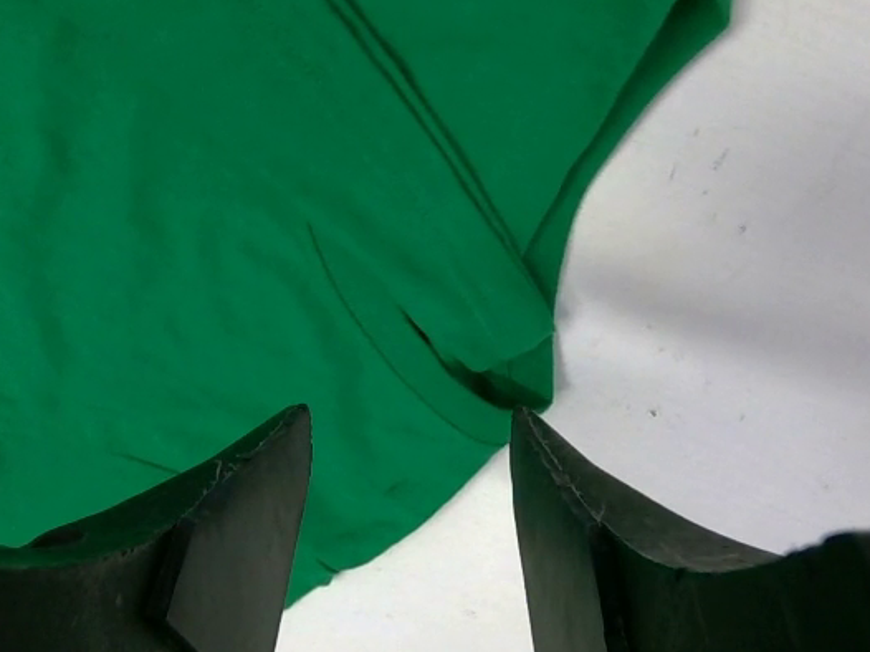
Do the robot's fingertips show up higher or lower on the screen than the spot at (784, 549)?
Higher.
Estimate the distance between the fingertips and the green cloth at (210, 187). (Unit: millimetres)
About 126 millimetres.
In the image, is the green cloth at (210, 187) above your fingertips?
Yes.
